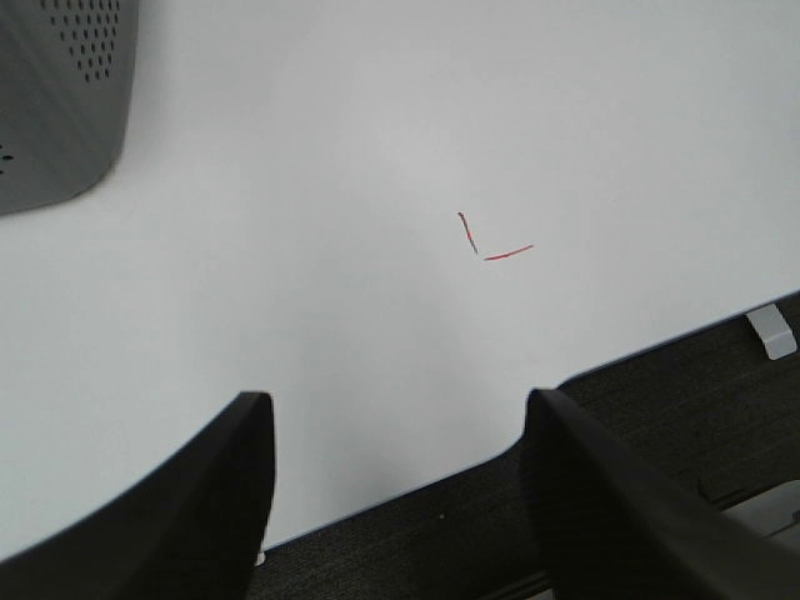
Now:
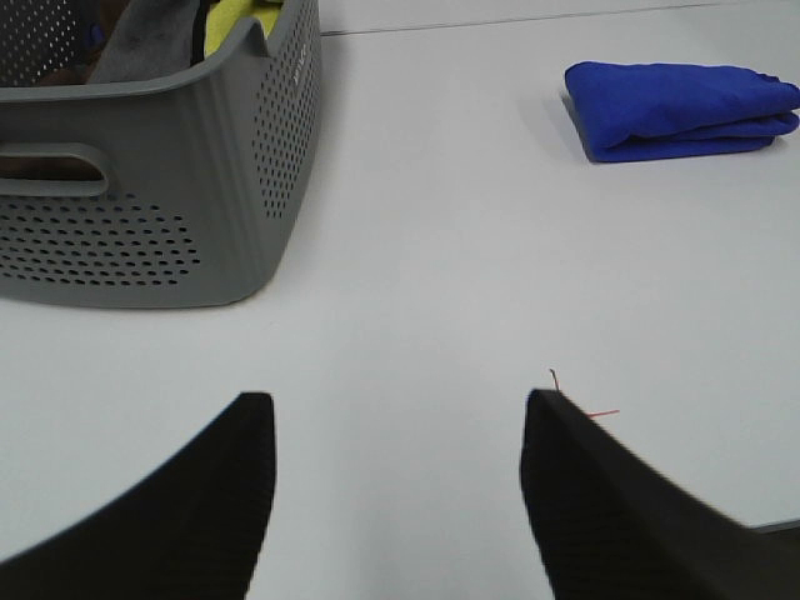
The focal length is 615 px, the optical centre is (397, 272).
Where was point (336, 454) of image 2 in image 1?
[240, 350]
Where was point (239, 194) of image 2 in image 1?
[32, 62]
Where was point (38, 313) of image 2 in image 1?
out of view
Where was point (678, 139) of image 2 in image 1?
out of view
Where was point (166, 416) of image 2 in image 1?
[31, 345]
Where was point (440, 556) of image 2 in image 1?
[369, 433]
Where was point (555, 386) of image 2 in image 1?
[466, 232]
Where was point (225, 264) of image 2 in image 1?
[48, 153]
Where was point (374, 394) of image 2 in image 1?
[270, 276]
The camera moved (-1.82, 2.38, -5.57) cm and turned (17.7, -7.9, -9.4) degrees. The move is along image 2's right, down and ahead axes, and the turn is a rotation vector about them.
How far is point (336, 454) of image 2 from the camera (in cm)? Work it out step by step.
Match in image 1: (240, 350)
Lens distortion: small
Corrected for the turn = (240, 350) rotated by (-17.7, 7.9, 9.4) degrees = (291, 529)
Shift in y = 529 - 454 = 75 px
Pixels from centre = 529 - 272 = 257 px
Depth = (focal length * move down - pixels from centre * move ahead) / shift = (615 * 2.38 - 257 * (-5.57)) / 75 = (1463.7 - (-1431.49)) / 75 = 2895.19 / 75 = 38.6 cm
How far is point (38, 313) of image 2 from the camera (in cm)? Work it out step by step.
Match in image 1: out of view, so can't triangulate
Depth ~ 45.6 cm
